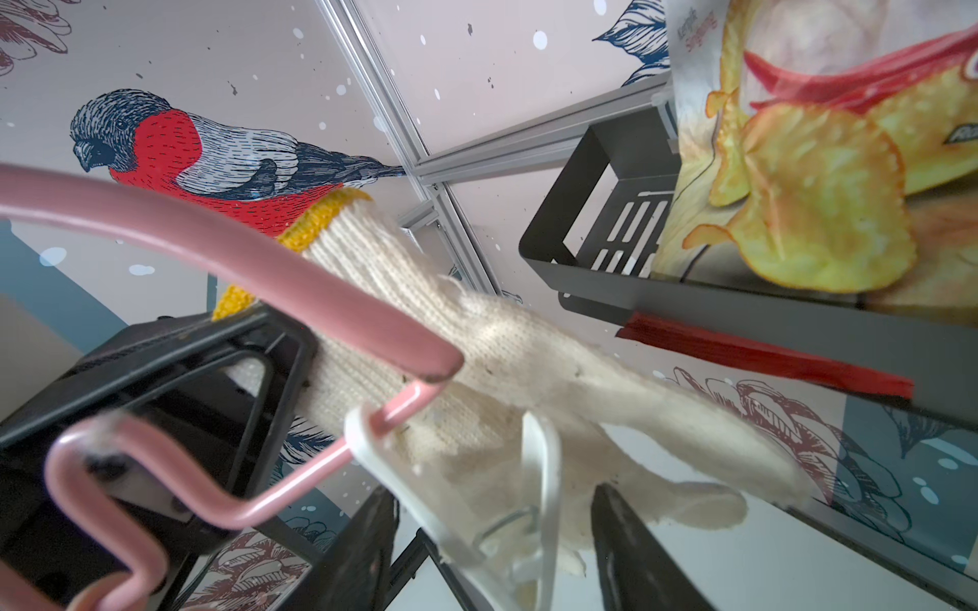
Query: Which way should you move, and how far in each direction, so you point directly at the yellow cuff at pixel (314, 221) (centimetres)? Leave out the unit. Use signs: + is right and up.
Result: (-4.7, 6.5)
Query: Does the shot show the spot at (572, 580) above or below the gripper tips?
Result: below
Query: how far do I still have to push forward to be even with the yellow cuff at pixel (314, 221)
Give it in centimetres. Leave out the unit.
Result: 2.6
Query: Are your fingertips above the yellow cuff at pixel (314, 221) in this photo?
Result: no
